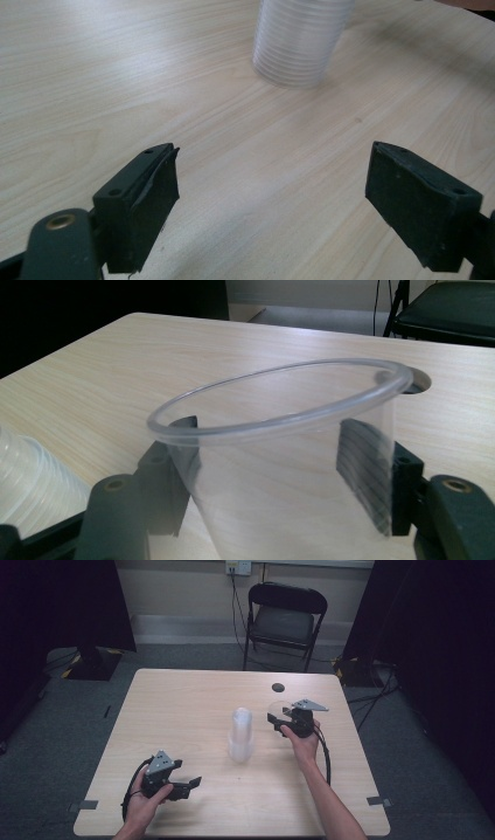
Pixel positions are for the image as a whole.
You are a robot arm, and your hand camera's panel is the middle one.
(1) Depth to the spot at pixel column 474, row 300, please. I need it in cm.
Solution: About 80.0 centimetres
(2) the depth at the spot at pixel column 291, row 356? I need it in cm.
Solution: About 32.3 centimetres
(3) What's the range from the camera to the spot at pixel column 26, row 399? I need it in cm.
Solution: About 34.8 centimetres
(4) What is the depth value of the spot at pixel column 494, row 359? I need it in cm.
Solution: About 25.7 centimetres
(5) How much further from the lens than the spot at pixel column 424, row 381 is the spot at pixel column 173, row 386? I need it in cm.
Solution: About 6.0 centimetres
(6) Estimate the camera's range to the spot at pixel column 107, row 489. I need it in cm.
Solution: About 6.8 centimetres
